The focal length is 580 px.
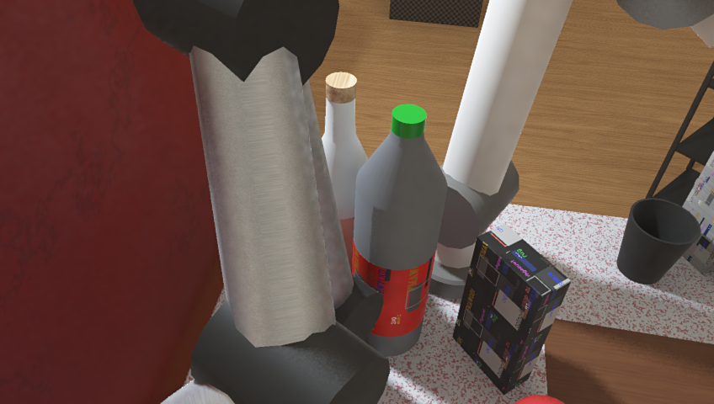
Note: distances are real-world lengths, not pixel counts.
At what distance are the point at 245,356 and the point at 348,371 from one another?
0.053 meters

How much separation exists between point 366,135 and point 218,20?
1896 mm

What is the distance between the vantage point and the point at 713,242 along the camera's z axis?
2.508ft

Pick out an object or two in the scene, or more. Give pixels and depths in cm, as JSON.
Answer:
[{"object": "bottle", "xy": [399, 228], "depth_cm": 53.8}, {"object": "box", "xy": [508, 306], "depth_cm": 58.4}, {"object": "cup", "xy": [648, 251], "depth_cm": 73.1}]

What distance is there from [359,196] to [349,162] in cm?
6.5

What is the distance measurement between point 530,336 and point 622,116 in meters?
2.004

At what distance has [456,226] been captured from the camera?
2.198 ft

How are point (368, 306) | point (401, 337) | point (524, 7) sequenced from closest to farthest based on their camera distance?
point (524, 7)
point (368, 306)
point (401, 337)

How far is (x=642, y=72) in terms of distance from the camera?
2576mm

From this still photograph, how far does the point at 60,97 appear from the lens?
0.398 metres

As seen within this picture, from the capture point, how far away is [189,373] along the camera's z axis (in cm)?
65.8

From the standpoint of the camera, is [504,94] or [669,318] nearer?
[504,94]

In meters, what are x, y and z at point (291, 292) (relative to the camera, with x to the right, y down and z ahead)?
(-0.033, 0.046, 0.293)

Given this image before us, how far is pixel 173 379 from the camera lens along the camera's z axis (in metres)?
0.676

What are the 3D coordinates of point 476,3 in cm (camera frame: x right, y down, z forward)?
(57.2, -94.5, 276.7)

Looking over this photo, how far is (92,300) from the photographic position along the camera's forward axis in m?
0.474

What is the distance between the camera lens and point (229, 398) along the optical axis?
11.75 inches

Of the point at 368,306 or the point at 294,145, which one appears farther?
the point at 368,306
